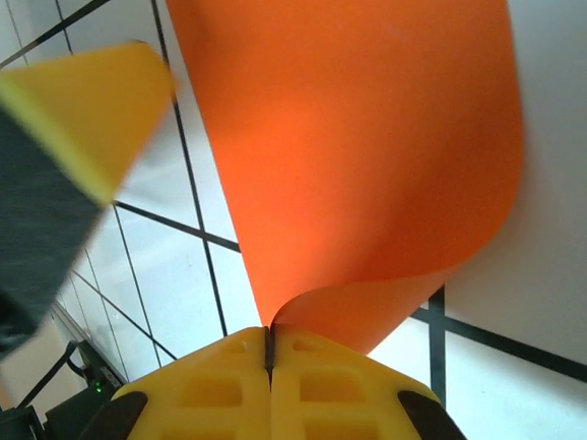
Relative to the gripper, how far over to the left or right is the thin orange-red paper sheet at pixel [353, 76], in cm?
1.9 cm right, more or less.
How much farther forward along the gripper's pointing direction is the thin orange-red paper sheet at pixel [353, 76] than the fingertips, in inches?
Around 1.0 in forward.
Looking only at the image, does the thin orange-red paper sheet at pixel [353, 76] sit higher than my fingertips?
Yes.
